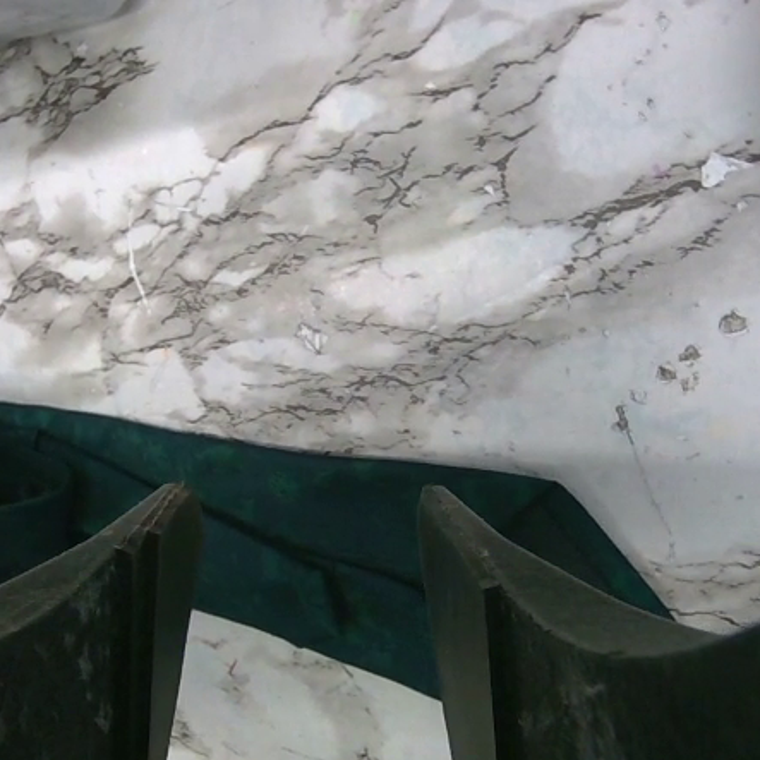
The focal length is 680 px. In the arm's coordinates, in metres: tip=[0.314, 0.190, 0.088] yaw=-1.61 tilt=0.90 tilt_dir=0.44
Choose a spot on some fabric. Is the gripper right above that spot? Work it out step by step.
Fabric: at (313, 561)
Going straight down, the gripper lands at: (428, 458)
Gap right in the image ≈ -0.039 m
Gap up in the image ≈ -0.038 m
Image right, in the arm's axes = (cos(yaw), sin(yaw)) = (cos(-1.61), sin(-1.61)) = (-0.039, -0.999)
Image up, in the arm's axes = (-sin(yaw), cos(yaw)) = (0.999, -0.039)
Move = gap right × image right + gap up × image up = -0.039 × (-0.039, -0.999) + (-0.038) × (0.999, -0.039) = (-0.036, 0.040) m
Goal = tip + move = (0.314, 0.190) + (-0.036, 0.040) = (0.278, 0.230) m
Length of the move = √((-0.036)² + 0.040²) = 0.054 m
Lined up (within 0.02 m)? 0.054 ≥ 0.02, so no
